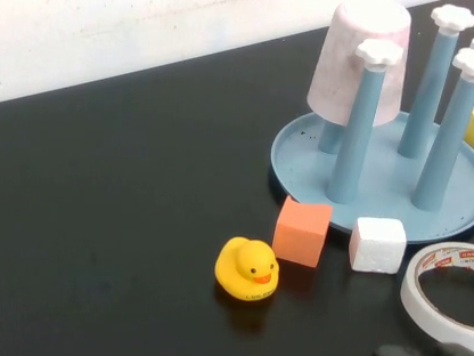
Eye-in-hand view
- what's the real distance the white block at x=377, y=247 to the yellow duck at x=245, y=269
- ~4.2 inches
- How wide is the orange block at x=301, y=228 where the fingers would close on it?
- ~1.4 inches
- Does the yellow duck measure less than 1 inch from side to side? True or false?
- false
